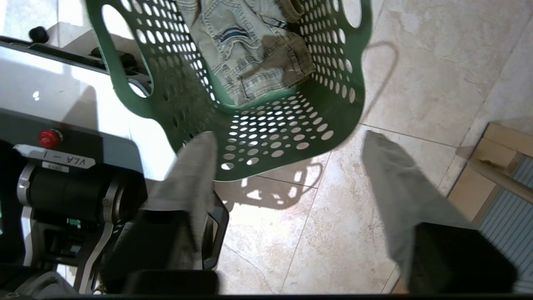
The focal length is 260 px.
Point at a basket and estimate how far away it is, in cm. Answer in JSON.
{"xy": [275, 132], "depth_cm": 48.3}
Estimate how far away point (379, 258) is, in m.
0.89
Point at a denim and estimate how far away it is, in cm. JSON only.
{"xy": [256, 54], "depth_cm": 56.9}
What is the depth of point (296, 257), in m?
0.87
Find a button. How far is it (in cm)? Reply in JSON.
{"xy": [51, 136], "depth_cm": 40.8}
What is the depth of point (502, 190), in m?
0.64
